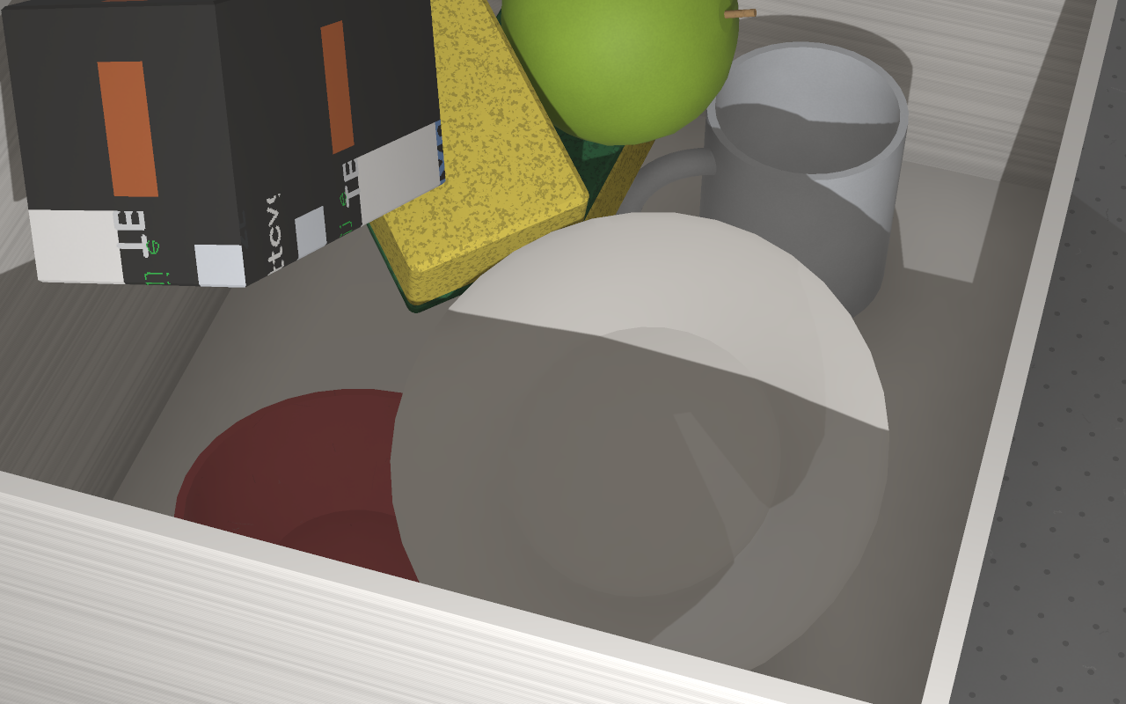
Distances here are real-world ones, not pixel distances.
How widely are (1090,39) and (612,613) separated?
21.6 cm

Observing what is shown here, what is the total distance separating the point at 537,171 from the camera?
0.692 m

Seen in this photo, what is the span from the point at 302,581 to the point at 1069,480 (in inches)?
14.79

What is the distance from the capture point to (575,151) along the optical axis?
764mm

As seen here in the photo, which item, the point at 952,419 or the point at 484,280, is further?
the point at 952,419

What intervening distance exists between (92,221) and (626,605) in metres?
0.199

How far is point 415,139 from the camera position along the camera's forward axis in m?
0.666

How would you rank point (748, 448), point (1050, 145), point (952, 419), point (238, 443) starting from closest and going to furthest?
point (748, 448), point (238, 443), point (952, 419), point (1050, 145)

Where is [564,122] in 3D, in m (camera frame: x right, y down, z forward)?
(0.000, -0.074, 0.726)

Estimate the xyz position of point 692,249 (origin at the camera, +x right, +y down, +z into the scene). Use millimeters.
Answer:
(40, -32, 692)

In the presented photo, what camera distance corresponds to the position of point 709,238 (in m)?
0.690

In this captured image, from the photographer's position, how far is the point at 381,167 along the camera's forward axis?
25.41 inches

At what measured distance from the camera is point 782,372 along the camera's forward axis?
2.230 ft

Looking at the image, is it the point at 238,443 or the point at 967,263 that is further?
the point at 967,263

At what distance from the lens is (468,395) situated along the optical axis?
0.696 meters

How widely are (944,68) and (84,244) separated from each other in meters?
0.386

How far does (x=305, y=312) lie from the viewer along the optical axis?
0.839 metres
